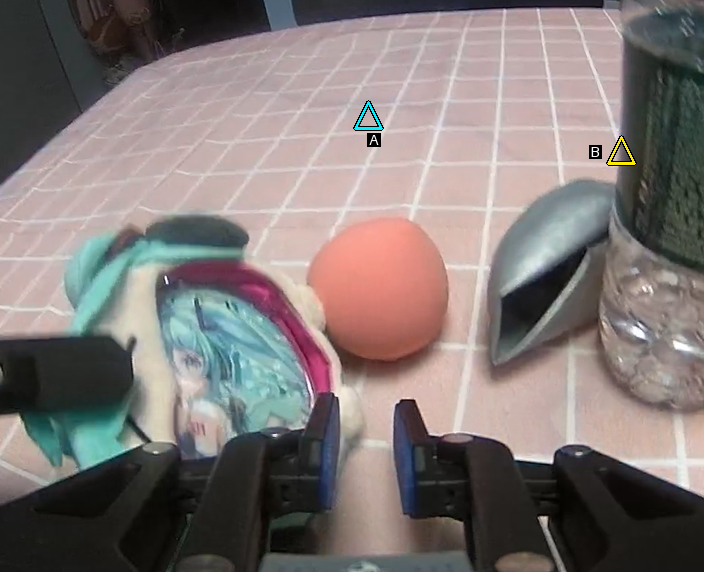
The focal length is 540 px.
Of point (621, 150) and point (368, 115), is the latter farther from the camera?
yep
